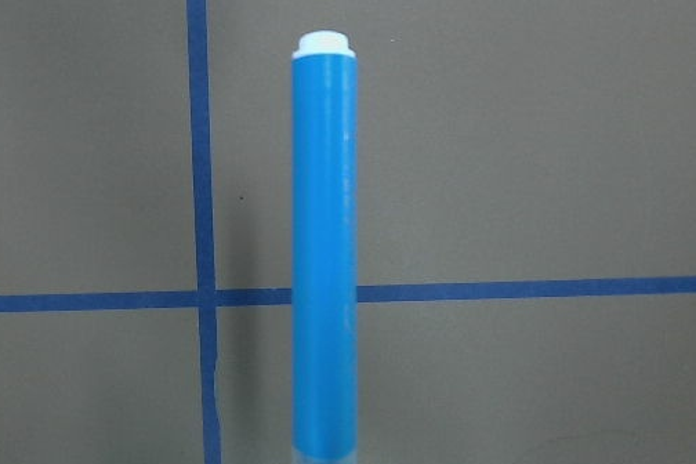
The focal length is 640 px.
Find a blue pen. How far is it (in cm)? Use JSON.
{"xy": [323, 246], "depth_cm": 13.4}
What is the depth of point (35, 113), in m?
0.338
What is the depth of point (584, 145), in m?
0.345
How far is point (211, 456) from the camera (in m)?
0.374
